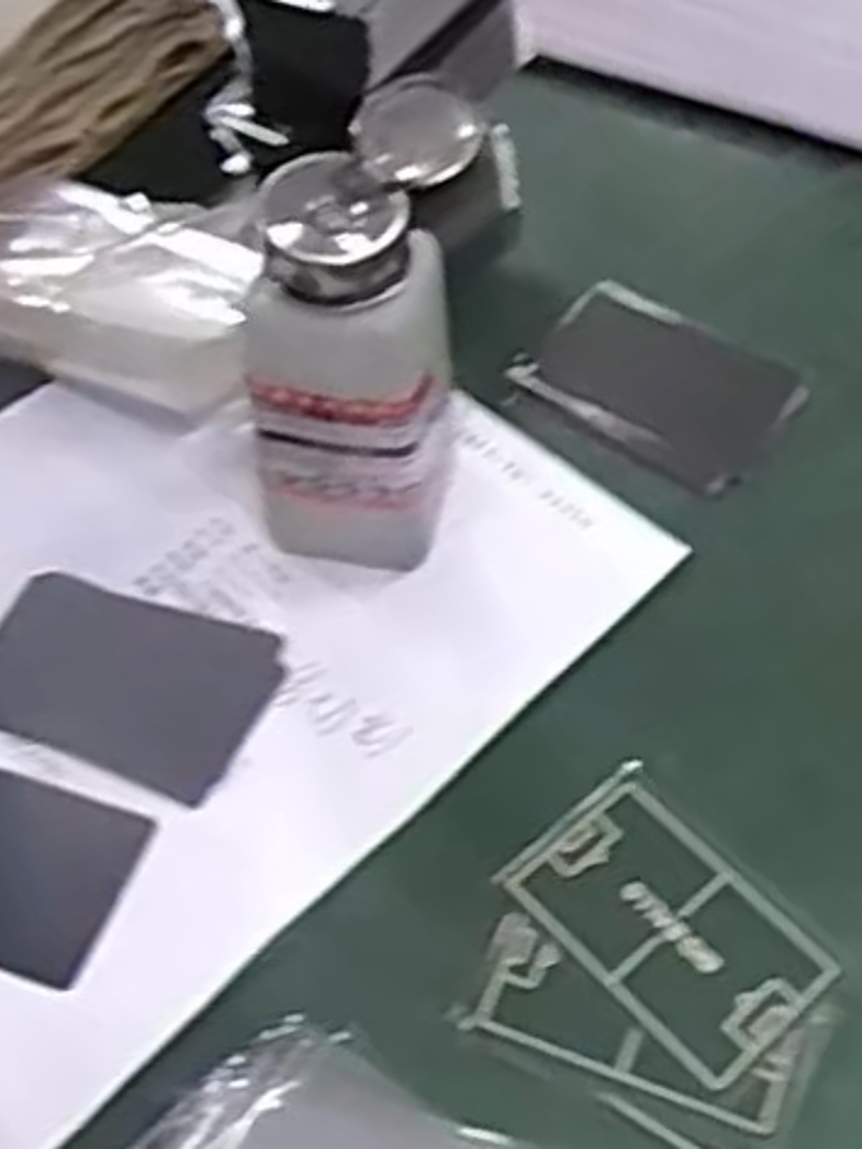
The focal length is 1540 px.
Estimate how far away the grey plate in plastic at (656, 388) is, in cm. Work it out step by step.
Endpoints: (547, 331), (770, 443)
Real size ≈ 8.8 cm
Size in pixels = sqrt((770 - 547)^2 + (443 - 331)^2) = 250 px
Distance = focal length * real size / size in pixels = 1540 * 8.8 / 250 = 54.2 cm
